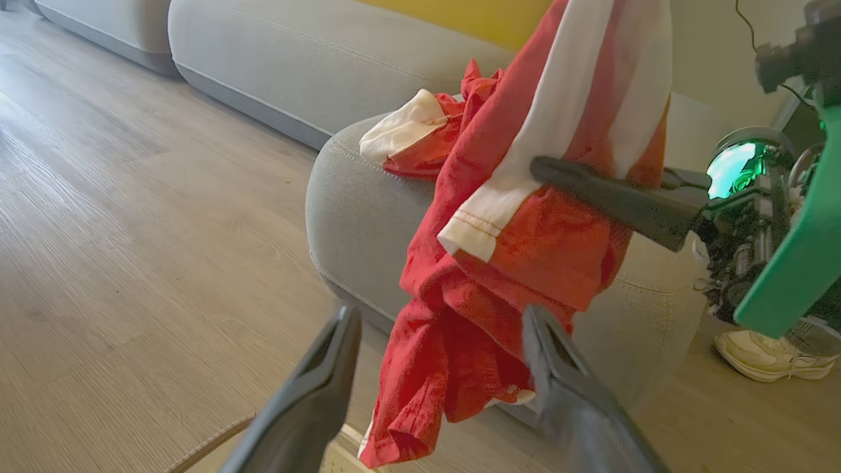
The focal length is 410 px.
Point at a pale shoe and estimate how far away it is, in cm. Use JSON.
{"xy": [767, 355], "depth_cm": 77.9}
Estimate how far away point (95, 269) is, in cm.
75.4
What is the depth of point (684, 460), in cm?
63.8
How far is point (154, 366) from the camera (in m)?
0.627
